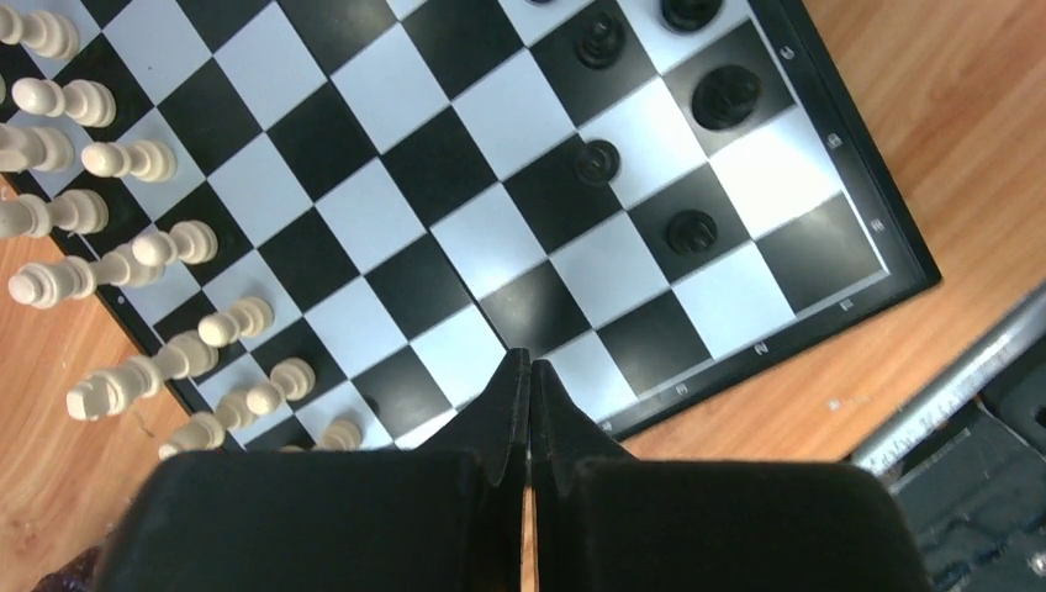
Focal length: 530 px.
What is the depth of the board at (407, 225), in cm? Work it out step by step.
True span ≈ 29.9 cm
Opposite edges: (110, 225), (914, 225)
Span in the image = 914 − 110 = 804 px
Depth = focal length × true span / span in the image = 530 × 29.9 / 804 = 19.7 cm
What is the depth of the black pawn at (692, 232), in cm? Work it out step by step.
True span ≈ 1.7 cm
Opposite edges: (666, 232), (717, 232)
Span in the image = 717 − 666 = 51 px
Depth = focal length × true span / span in the image = 530 × 1.7 / 51 = 17.7 cm
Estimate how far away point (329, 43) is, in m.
0.184
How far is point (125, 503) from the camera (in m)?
0.271
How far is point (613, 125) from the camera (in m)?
0.178
